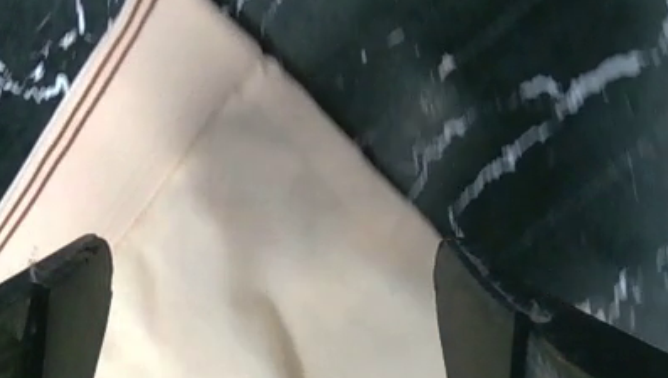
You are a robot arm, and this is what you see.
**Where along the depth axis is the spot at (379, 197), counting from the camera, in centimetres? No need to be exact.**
Roughly 17 cm from the viewpoint.

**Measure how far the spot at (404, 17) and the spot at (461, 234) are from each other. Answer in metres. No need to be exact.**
Around 0.05 m.

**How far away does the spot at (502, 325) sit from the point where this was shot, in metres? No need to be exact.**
Close to 0.10 m.

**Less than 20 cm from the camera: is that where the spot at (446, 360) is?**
Yes.

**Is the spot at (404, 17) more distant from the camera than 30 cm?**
No.

